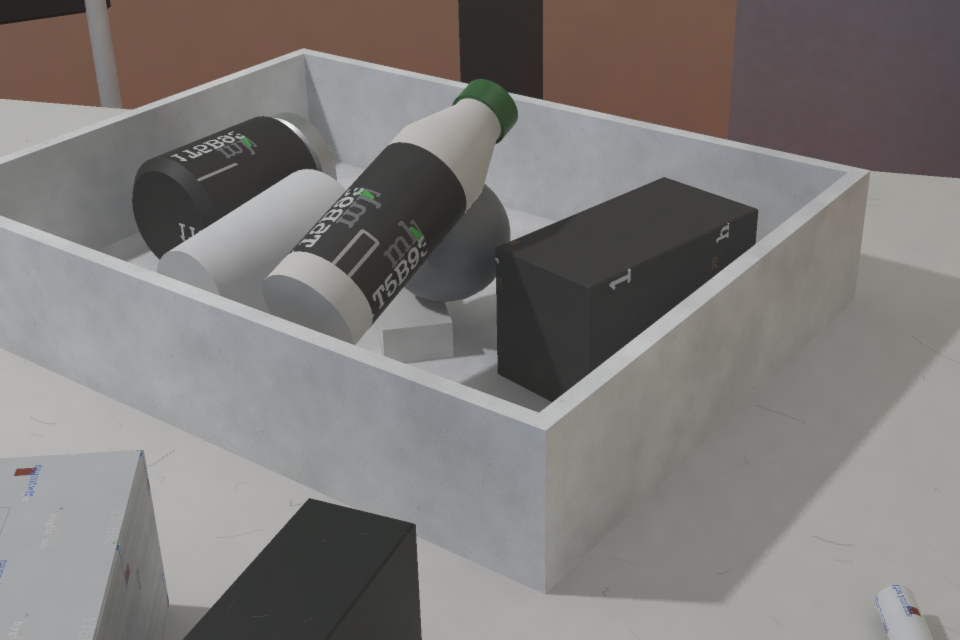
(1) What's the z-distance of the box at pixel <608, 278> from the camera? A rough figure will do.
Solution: Roughly 595 mm
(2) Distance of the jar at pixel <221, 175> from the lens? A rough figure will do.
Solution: Roughly 734 mm
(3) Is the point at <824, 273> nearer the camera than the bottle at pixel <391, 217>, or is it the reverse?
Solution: The bottle at pixel <391, 217>
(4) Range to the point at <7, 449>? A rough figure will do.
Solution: Roughly 615 mm
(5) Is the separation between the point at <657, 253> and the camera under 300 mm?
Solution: No
